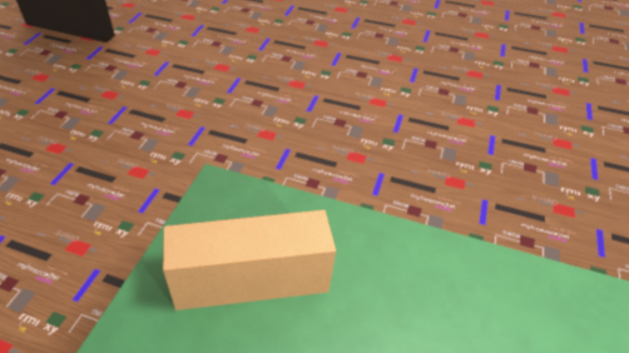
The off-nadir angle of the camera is 45 deg.
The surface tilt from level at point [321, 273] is 90 deg.
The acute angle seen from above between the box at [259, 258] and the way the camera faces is 75 deg.
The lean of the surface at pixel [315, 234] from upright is 90 deg.
